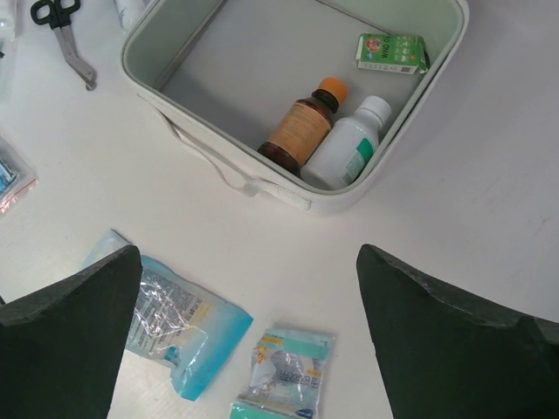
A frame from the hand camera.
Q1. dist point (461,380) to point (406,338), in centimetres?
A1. 2.6 centimetres

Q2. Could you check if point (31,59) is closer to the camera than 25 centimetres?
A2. no

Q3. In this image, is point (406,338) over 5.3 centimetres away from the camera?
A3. yes

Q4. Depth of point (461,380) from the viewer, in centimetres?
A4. 7.9 centimetres

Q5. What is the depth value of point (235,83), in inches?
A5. 15.8 inches

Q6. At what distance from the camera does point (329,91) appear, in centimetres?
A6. 36.1 centimetres

